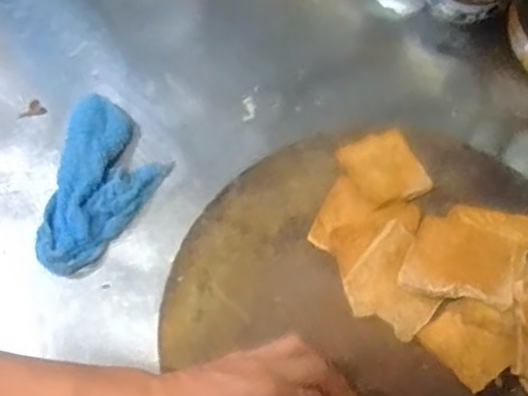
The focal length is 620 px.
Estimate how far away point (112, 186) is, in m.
0.671
